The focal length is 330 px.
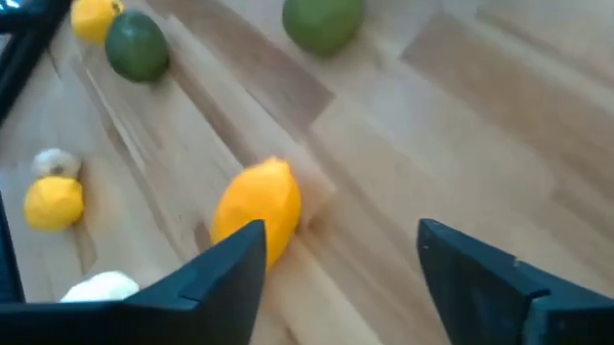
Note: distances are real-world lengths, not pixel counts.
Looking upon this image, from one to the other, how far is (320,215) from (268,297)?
2.69 inches

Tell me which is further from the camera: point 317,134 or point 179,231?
point 179,231

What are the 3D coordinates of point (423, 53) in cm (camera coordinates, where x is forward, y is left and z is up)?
(20.6, -7.3, 7.4)

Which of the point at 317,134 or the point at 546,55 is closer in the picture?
the point at 546,55

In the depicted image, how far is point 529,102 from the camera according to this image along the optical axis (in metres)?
0.171

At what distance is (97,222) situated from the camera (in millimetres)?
349

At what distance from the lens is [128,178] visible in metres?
0.336

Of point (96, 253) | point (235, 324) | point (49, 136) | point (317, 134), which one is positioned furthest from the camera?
point (49, 136)

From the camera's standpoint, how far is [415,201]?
192 mm

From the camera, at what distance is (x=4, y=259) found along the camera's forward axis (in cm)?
42.4

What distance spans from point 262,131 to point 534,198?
0.183 metres

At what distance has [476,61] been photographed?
7.45 inches

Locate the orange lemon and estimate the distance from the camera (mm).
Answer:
[257, 209], 192 mm

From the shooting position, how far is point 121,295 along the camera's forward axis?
10.82 inches

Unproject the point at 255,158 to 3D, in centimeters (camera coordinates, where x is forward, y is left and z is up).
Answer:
(25.8, 3.9, 1.1)

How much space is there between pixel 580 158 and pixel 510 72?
0.057m

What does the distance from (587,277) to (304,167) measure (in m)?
0.165

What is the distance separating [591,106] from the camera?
15.7 centimetres
